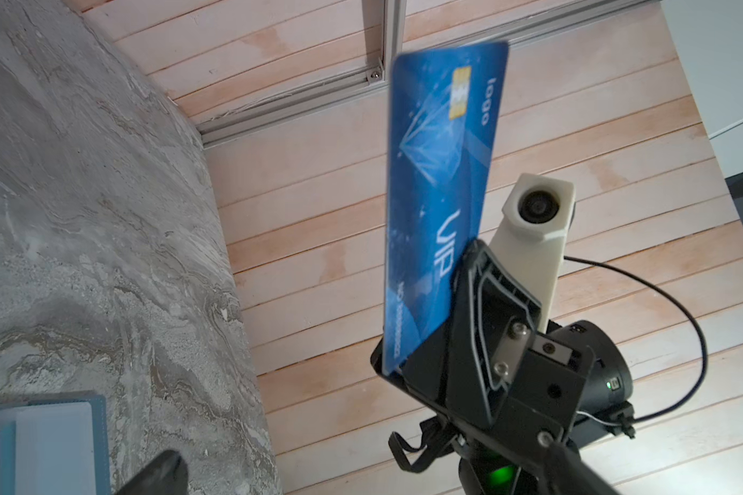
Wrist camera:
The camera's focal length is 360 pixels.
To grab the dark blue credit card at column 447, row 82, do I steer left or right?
right
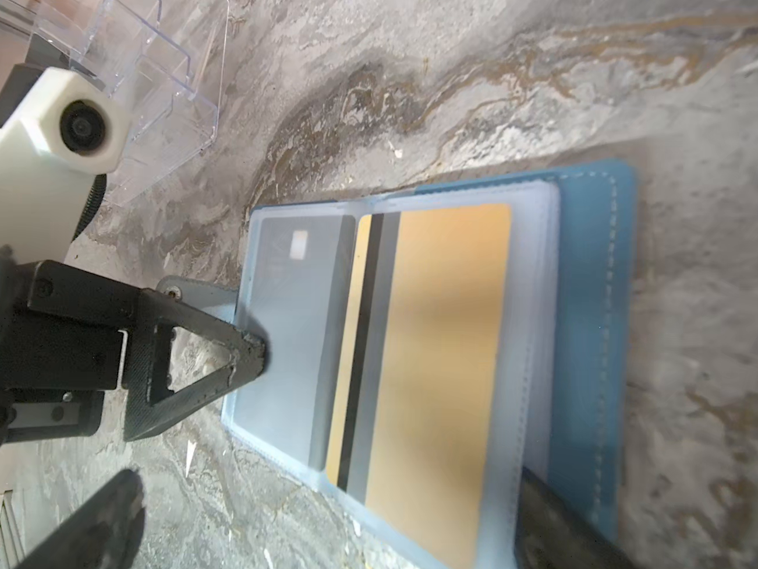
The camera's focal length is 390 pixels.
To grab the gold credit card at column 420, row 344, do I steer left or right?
right
